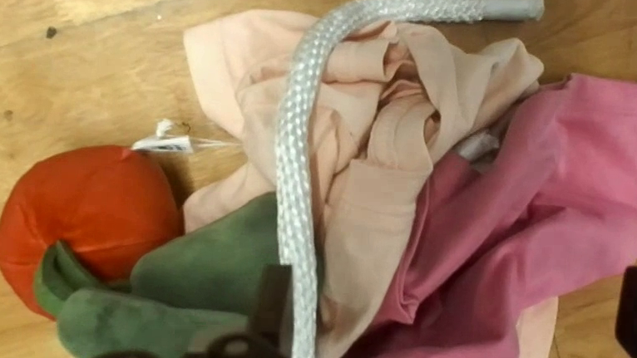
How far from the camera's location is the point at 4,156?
1.053ft

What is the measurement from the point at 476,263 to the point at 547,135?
0.065m

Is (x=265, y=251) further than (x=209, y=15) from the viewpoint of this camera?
No

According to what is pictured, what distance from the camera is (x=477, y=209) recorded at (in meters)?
0.261

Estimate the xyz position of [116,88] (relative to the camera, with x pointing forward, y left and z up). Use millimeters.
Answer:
(317, 102, 46)

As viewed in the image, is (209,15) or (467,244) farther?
(209,15)

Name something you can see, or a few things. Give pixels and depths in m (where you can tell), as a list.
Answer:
- white braided rope (298, 165)
- peach cloth (374, 199): 0.234 m

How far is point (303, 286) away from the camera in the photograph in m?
0.223

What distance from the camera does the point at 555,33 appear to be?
318 millimetres

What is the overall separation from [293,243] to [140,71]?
0.144m

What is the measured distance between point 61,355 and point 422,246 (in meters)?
0.211

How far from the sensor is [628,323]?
0.493ft

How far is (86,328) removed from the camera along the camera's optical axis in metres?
0.226

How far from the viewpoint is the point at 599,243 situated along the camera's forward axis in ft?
0.969

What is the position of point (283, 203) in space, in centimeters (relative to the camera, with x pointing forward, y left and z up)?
(23.3, 1.3, -1.0)

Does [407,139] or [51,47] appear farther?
[51,47]

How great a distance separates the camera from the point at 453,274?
0.283m

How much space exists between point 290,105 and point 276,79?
0.022 metres
